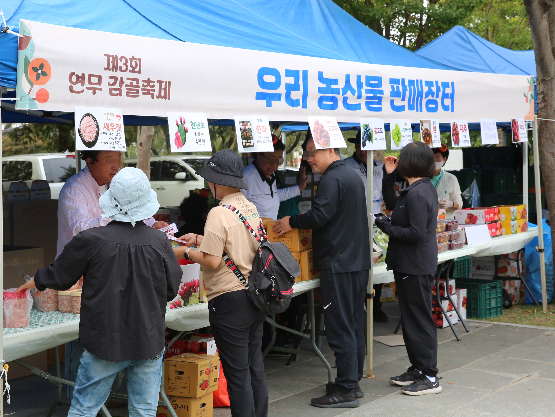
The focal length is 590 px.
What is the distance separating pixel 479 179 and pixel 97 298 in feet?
28.8

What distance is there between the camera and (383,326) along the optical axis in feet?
22.2

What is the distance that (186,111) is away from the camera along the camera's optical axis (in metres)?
3.51

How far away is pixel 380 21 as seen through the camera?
1260cm

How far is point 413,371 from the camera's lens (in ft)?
15.5

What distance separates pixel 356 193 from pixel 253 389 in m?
1.60

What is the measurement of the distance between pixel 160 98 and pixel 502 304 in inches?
228

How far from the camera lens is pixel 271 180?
17.7 feet

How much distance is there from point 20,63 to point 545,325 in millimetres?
6128

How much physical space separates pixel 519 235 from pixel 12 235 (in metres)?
5.63

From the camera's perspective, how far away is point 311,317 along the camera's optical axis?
495 centimetres

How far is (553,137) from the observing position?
23.5 feet

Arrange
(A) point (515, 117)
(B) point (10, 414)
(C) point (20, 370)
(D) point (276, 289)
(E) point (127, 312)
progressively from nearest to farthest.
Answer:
1. (E) point (127, 312)
2. (D) point (276, 289)
3. (B) point (10, 414)
4. (C) point (20, 370)
5. (A) point (515, 117)

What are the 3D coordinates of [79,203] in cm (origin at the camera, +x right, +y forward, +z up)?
(-120, 358, 3)

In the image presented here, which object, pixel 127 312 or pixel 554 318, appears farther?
pixel 554 318

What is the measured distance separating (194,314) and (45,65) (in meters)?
1.79

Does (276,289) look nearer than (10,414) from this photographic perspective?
Yes

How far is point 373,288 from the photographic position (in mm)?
5966

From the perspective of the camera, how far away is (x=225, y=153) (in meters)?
3.39

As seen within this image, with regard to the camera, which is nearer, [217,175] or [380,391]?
[217,175]

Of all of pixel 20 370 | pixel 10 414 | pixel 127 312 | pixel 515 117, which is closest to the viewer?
pixel 127 312

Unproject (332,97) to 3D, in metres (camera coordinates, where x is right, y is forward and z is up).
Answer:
(0.42, 4.45, 0.84)

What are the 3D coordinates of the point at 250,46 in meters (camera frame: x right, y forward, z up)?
(-0.19, 4.13, 1.14)
